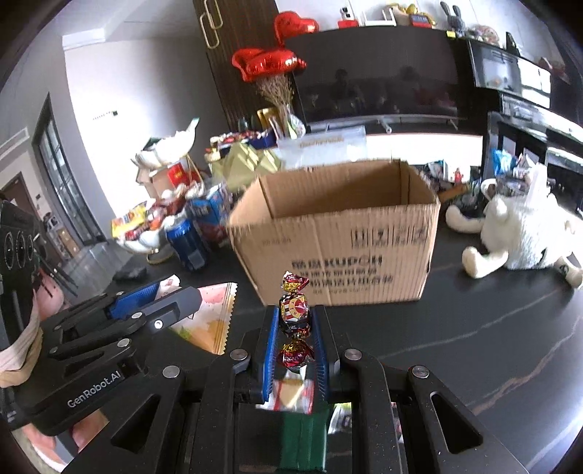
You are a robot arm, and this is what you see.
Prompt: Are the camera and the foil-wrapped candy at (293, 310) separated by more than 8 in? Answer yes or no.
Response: No.

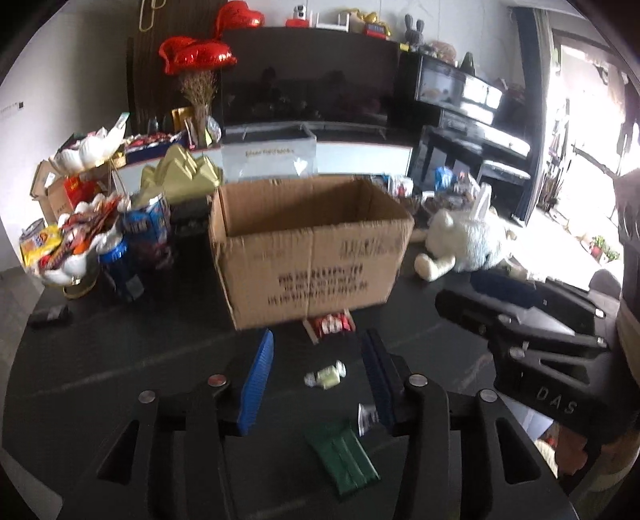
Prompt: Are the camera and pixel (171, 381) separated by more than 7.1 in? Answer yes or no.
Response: Yes.

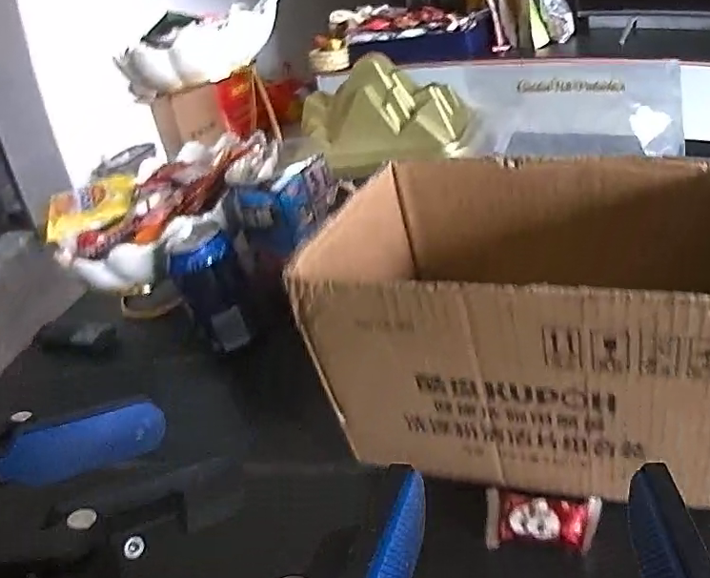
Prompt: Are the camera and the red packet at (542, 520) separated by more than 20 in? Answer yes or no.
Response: No.

